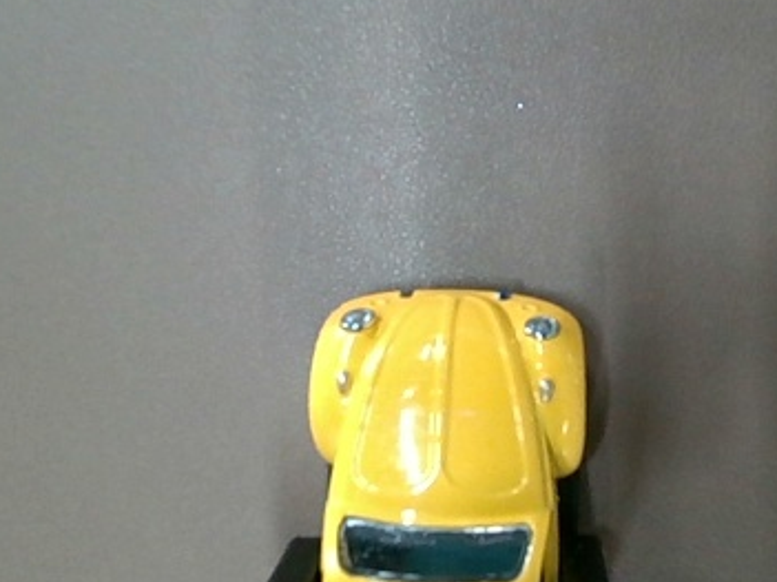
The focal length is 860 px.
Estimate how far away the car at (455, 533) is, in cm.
13.0
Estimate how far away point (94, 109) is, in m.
0.164
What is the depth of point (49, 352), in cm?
16.8
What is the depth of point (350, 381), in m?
0.138
